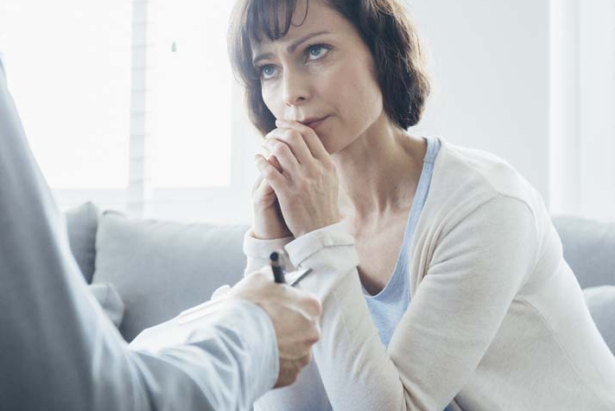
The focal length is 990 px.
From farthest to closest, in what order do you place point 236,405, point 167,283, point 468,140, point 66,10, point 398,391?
1. point 66,10
2. point 468,140
3. point 167,283
4. point 398,391
5. point 236,405

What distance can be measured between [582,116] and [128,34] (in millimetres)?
1471

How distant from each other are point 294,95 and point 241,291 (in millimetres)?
745

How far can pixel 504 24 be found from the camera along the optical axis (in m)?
2.83

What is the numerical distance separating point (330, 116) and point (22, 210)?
3.47ft

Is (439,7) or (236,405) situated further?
(439,7)

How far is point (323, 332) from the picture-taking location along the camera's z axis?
1453mm

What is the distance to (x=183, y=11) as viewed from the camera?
3252 millimetres

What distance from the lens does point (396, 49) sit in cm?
177

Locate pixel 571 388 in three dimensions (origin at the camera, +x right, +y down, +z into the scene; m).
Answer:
(0.39, 0.27, 1.49)

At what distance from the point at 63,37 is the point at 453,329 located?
2.29m

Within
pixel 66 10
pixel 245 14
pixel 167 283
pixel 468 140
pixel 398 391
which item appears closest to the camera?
pixel 398 391

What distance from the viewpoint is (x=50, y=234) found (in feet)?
2.29

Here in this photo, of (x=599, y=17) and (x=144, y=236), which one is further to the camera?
(x=599, y=17)

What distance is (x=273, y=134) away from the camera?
5.50 feet

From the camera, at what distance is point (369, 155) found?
1.75 metres

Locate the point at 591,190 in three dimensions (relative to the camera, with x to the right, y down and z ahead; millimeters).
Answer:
(821, -43, 2939)

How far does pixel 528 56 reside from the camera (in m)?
2.81

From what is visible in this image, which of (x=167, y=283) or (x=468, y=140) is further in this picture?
(x=468, y=140)

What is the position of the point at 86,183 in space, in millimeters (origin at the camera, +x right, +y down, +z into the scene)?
(-743, -73, 3309)

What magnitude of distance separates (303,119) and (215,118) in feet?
5.07

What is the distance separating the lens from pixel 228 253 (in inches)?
91.1

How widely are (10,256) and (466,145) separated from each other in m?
2.27
